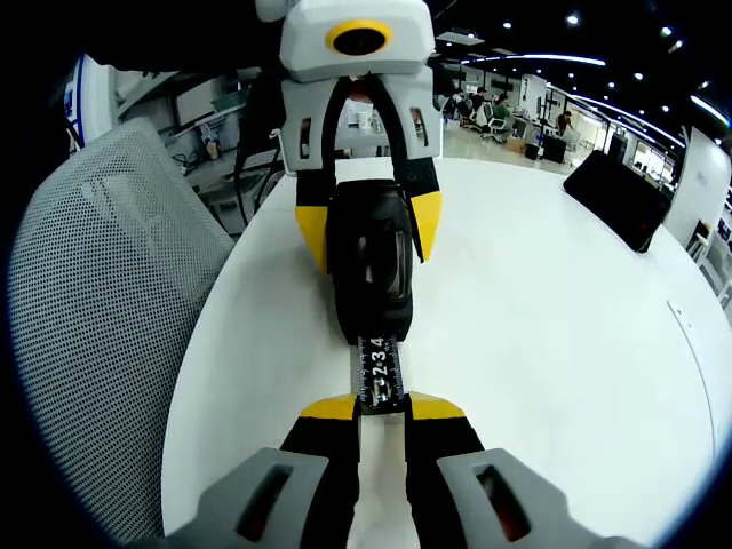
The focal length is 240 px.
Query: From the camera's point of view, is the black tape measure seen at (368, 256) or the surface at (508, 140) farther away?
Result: surface at (508, 140)
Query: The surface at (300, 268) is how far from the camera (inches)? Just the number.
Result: 8.4
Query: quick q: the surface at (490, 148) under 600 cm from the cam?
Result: Yes.
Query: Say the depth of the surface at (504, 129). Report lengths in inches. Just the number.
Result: 142.8
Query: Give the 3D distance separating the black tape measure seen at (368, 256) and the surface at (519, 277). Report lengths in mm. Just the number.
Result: 158
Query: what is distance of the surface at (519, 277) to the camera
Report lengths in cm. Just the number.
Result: 19.8
